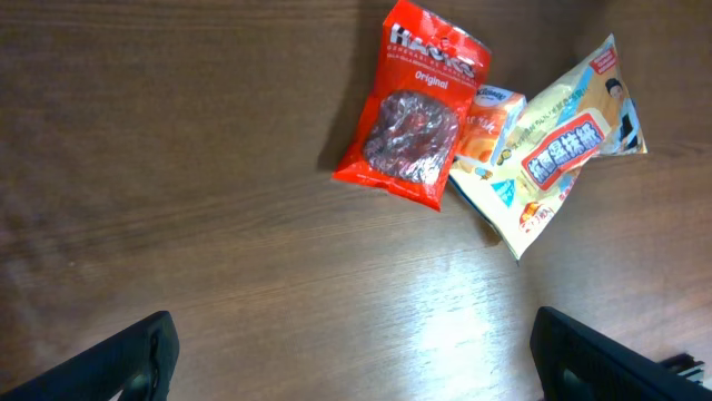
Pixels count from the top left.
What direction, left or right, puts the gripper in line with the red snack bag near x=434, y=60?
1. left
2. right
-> 2. right
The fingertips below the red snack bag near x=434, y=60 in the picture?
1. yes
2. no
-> 1. yes
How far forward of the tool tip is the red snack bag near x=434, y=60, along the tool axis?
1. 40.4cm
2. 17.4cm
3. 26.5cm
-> 3. 26.5cm
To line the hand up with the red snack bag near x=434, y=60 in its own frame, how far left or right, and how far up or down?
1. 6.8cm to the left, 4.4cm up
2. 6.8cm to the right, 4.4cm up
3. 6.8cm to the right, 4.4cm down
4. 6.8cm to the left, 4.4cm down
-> 2. 6.8cm to the right, 4.4cm up
